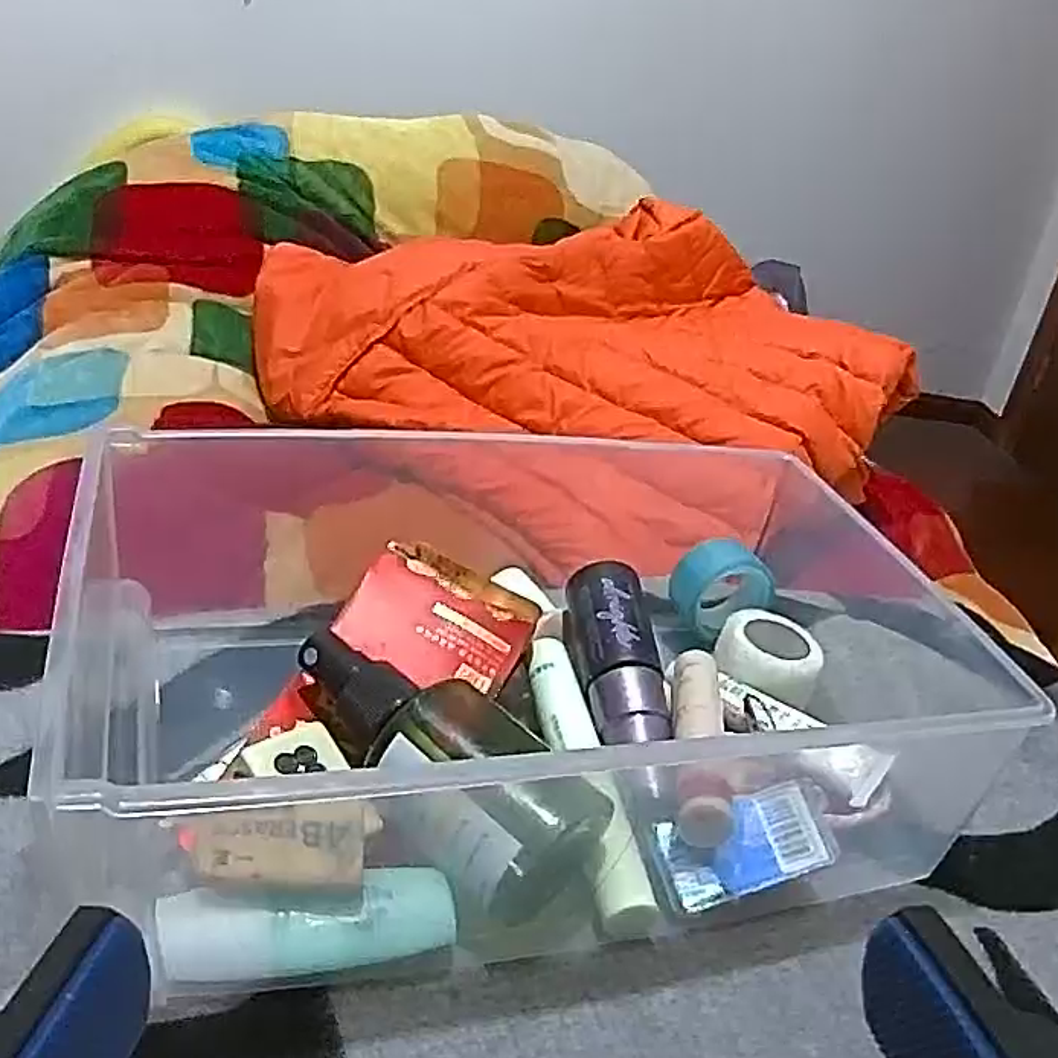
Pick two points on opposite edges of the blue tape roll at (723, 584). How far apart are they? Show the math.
Physical size ≈ 3.9 cm
Edges: (674, 610), (762, 561)
Size in pixels = sqrt((762 - 674)^2 + (610 - 561)^2) = 101 px
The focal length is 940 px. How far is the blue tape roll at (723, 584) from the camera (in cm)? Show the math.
Depth = focal length * physical size / size in pixels = 940 * 3.9 / 101 = 36.3 cm
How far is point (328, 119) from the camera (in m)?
0.852
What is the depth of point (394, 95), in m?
1.504
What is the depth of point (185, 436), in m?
0.276
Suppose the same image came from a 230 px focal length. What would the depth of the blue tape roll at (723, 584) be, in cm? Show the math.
Depth = focal length * physical size / size in pixels = 230 * 3.9 / 101 = 8.9 cm
